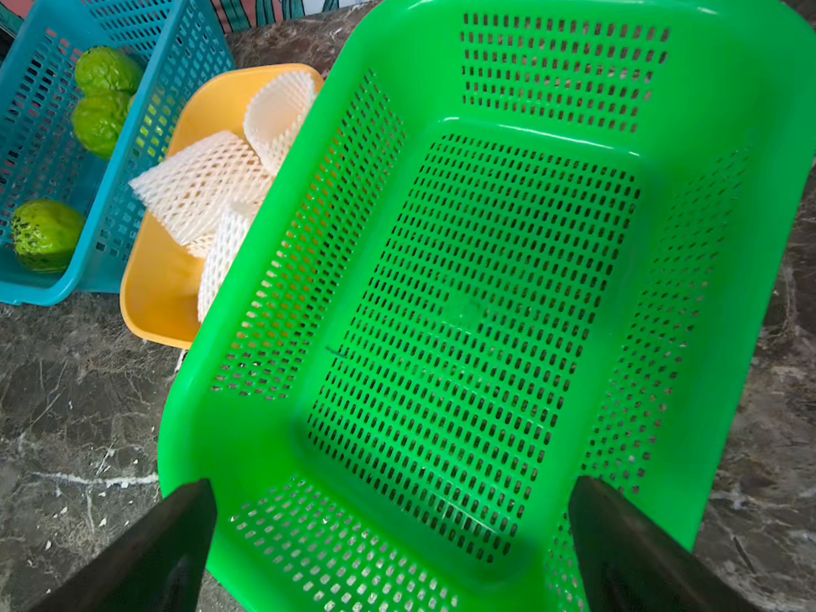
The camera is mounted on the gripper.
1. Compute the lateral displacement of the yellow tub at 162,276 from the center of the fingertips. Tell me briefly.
21.4 cm to the left to line up with the yellow tub at 162,276.
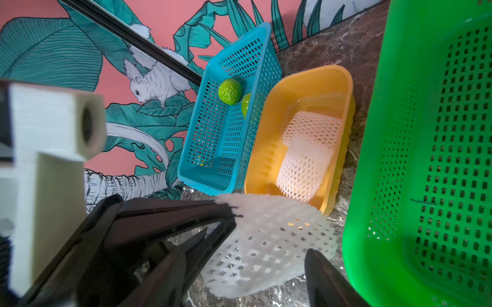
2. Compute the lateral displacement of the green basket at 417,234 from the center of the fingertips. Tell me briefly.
20.5 cm to the right to line up with the green basket at 417,234.
